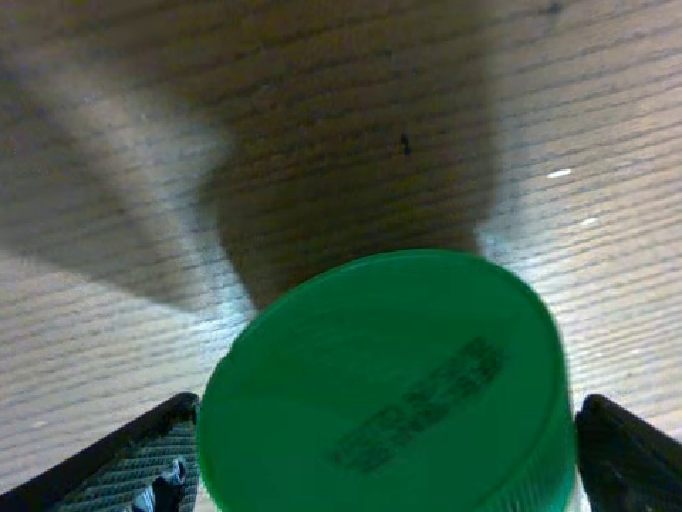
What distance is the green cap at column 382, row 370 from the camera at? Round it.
~8 cm
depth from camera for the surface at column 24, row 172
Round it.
~9 cm
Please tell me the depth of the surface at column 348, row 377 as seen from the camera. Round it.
~8 cm
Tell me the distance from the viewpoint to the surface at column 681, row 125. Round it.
~10 cm
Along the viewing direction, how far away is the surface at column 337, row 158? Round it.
~10 cm
